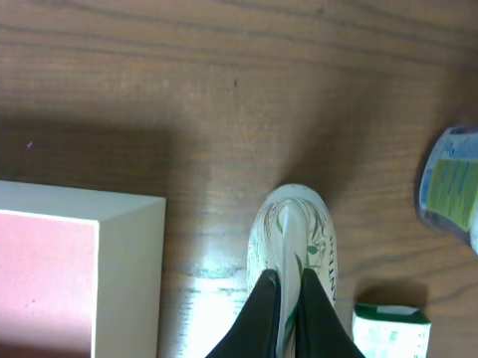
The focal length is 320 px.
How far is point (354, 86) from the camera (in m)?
0.26
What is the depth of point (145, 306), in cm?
24.9
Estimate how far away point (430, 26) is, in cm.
24.9
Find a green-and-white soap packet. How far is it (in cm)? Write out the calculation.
Location: (391, 327)
Endpoints: (353, 330), (429, 330)
Size in the image = 429 - 353 = 76 px
Physical size: about 5.7 cm
Distance = focal length * physical size / size in the image = 320 * 5.7 / 76 = 24.0 cm
